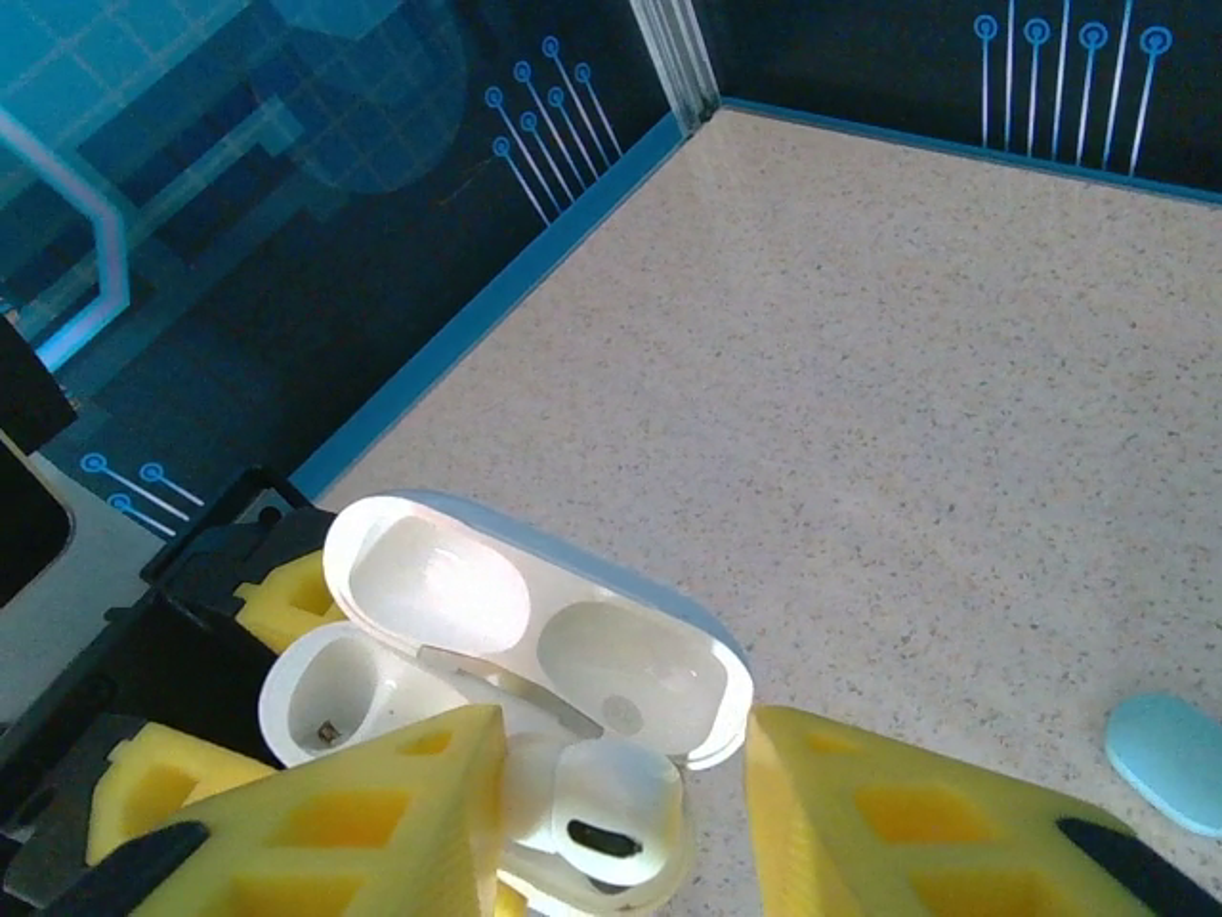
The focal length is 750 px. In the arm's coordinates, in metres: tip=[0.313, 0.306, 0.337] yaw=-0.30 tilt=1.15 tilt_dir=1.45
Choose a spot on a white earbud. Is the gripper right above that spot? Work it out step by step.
White earbud: at (608, 826)
Where the gripper would land: (624, 744)
Offset right in the picture: about -0.001 m
Offset up in the picture: about -0.011 m
Picture right, in the arm's axes = (cos(yaw), sin(yaw)) = (cos(-0.30), sin(-0.30)) = (0.955, -0.296)
Picture up, in the arm's axes = (-sin(yaw), cos(yaw)) = (0.296, 0.955)
Move = offset right * picture right + offset up * picture up = -0.001 * (0.955, -0.296) + (-0.011) * (0.296, 0.955) = (-0.004, -0.010) m
New position = tip + move = (0.313, 0.306) + (-0.004, -0.010) = (0.309, 0.296) m
Length of the move = sqrt((-0.004)^2 + (-0.010)^2) = 0.011 m
Lined up (within 0.02 m)? 0.011 < 0.02, so yes
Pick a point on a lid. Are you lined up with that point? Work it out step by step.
Lid: at (516, 612)
Where the gripper would land: (624, 744)
Offset right in the picture: about -0.011 m
Offset up in the picture: about 0.014 m
Picture right, in the arm's axes = (cos(yaw), sin(yaw)) = (cos(-0.30), sin(-0.30)) = (0.955, -0.296)
Picture up, in the arm's axes = (-sin(yaw), cos(yaw)) = (0.296, 0.955)
Move = offset right * picture right + offset up * picture up = -0.011 * (0.955, -0.296) + 0.014 * (0.296, 0.955) = (-0.006, 0.017) m
New position = tip + move = (0.313, 0.306) + (-0.006, 0.017) = (0.307, 0.323) m
Length of the move = sqrt((-0.006)^2 + 0.017^2) = 0.018 m
Lined up (within 0.02 m)? 0.018 < 0.02, so yes
